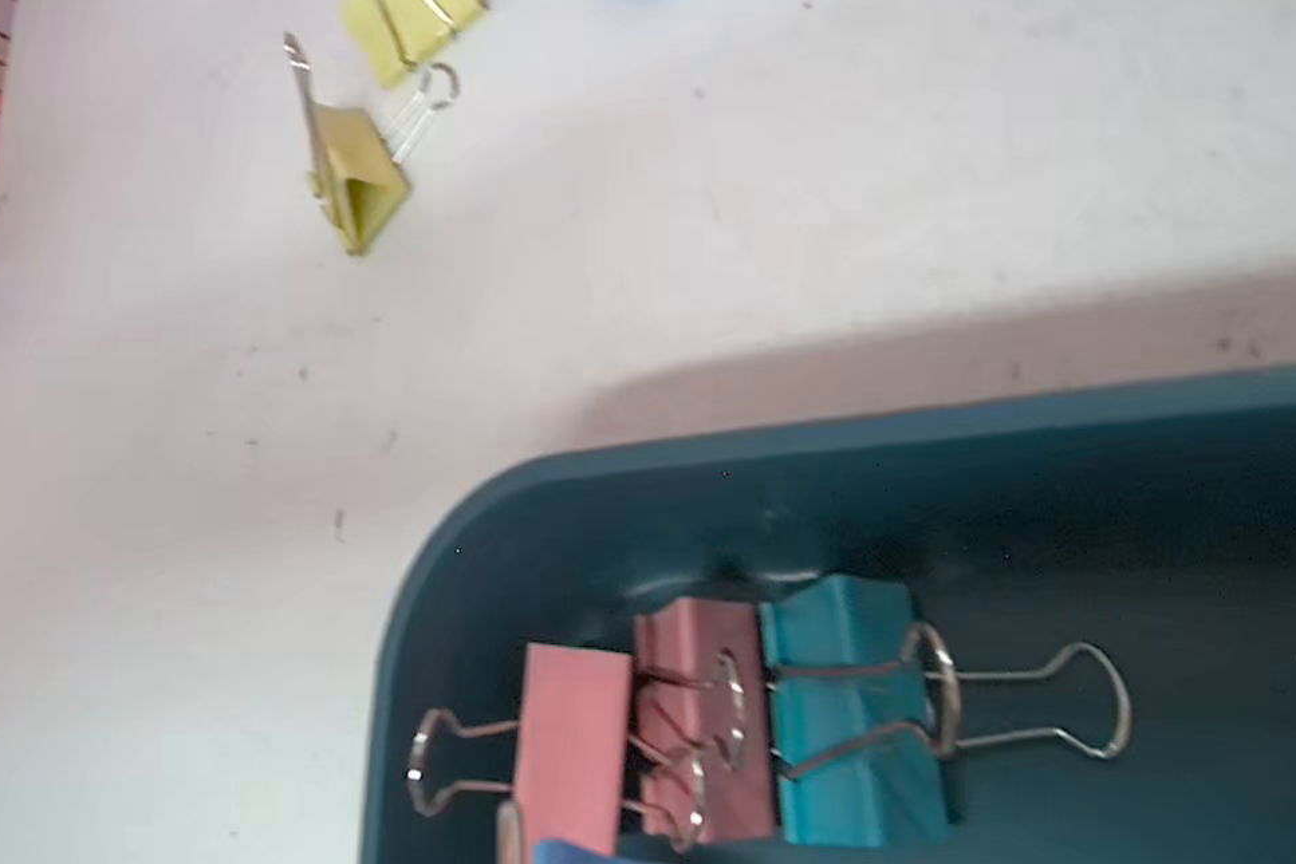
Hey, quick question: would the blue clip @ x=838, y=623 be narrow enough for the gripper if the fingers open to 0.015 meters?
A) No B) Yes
A
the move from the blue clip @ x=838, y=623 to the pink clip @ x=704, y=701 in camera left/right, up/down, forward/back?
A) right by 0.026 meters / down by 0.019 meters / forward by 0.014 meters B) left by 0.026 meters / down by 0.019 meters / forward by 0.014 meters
B
